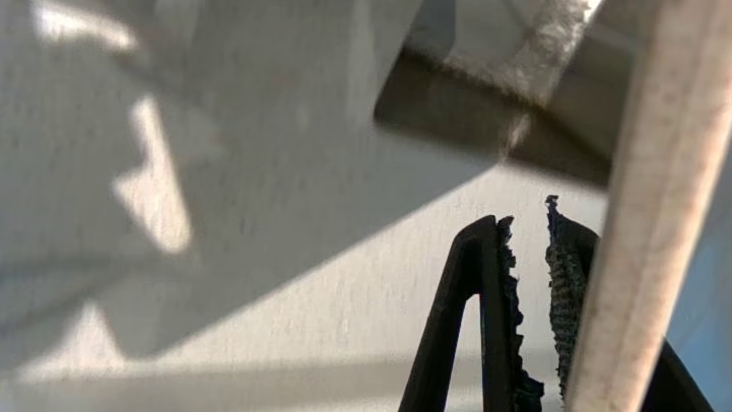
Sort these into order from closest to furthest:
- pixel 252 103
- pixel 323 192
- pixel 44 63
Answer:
pixel 44 63 → pixel 252 103 → pixel 323 192

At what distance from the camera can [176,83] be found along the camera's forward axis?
0.953ft

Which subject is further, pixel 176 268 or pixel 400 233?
pixel 400 233

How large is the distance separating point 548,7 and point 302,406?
46.3 cm

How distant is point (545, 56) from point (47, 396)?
556mm

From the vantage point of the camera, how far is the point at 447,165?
38.9 cm

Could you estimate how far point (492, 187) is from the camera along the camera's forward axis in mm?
421

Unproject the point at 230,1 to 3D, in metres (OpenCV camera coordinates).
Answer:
(-0.053, -0.082, 0.281)

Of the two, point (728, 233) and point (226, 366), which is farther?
point (728, 233)

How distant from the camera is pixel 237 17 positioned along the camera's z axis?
0.286 metres

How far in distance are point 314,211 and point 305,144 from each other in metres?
0.042

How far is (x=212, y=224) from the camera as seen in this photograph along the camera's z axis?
33.7cm

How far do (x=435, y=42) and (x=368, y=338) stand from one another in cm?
30.6

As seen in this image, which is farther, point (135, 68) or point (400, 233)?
point (400, 233)

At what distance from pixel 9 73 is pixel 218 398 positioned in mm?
214

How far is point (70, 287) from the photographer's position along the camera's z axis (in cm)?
31.8

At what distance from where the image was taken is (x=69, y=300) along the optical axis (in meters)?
0.322

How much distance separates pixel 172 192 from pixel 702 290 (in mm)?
574

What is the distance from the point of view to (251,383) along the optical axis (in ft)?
1.322

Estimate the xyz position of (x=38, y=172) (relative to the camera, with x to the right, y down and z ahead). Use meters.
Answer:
(-0.129, -0.013, 0.284)

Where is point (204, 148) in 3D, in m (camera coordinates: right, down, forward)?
(-0.071, -0.025, 0.312)

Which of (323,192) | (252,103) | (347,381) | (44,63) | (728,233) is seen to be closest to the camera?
(44,63)

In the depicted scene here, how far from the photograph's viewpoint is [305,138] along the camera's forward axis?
1.092 feet
